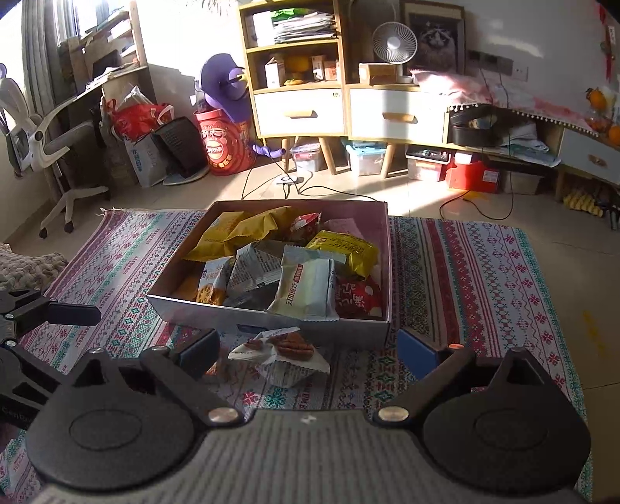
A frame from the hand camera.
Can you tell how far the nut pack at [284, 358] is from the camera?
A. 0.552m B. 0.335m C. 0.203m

C.

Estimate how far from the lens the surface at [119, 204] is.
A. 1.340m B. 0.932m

A.

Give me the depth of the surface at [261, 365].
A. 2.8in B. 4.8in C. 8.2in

C.

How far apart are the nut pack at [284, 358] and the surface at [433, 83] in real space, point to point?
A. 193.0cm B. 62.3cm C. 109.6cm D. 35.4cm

C.

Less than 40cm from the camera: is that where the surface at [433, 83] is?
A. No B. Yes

A.

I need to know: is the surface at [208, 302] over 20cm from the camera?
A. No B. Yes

B.

